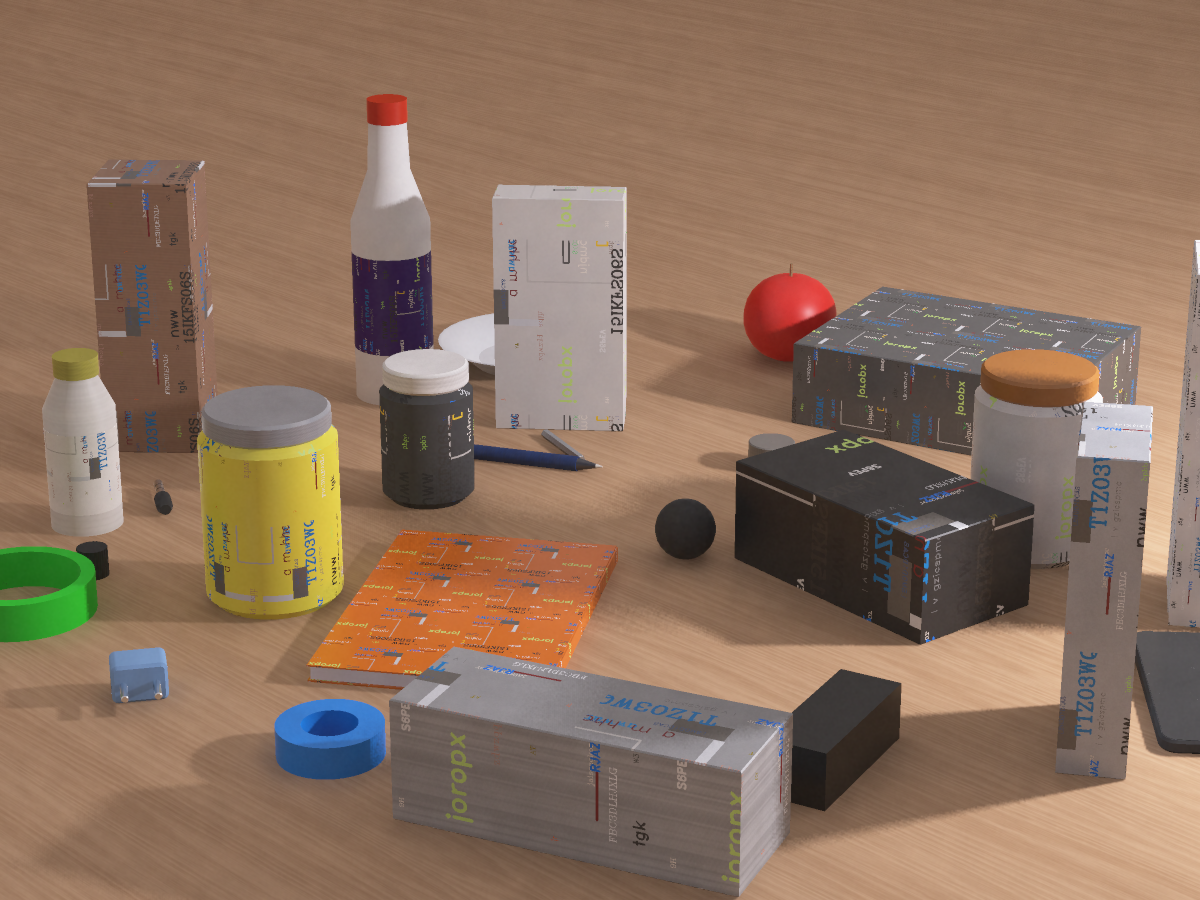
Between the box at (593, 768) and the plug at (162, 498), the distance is 0.56 metres.
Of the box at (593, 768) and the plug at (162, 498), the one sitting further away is the plug.
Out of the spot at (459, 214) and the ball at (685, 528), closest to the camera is the ball at (685, 528).
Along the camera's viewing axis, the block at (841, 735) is 1.39 metres out.
